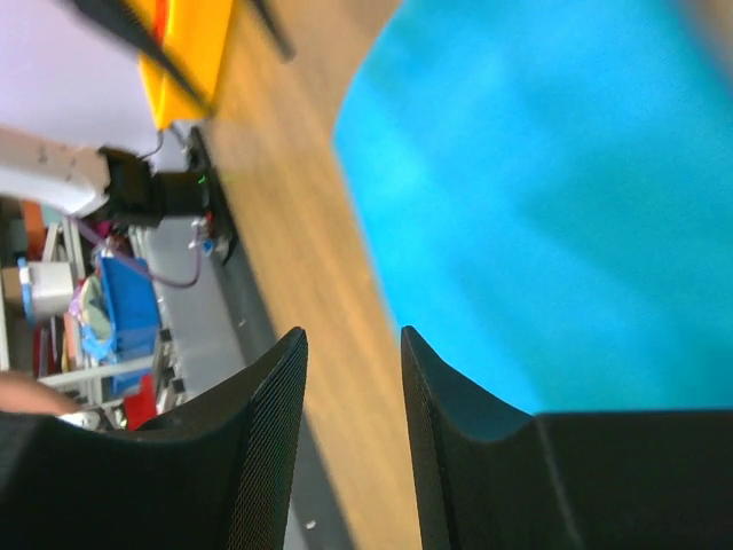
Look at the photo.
The depth of the spot at pixel (x=226, y=206) exceeds that of the spot at pixel (x=367, y=312) by 8.8 in.
Of the spot at pixel (x=477, y=160) and the spot at pixel (x=315, y=275), the camera is farther from the spot at pixel (x=315, y=275).
The extra depth of the spot at pixel (x=87, y=150) over the spot at pixel (x=246, y=453) is 15.4 in.
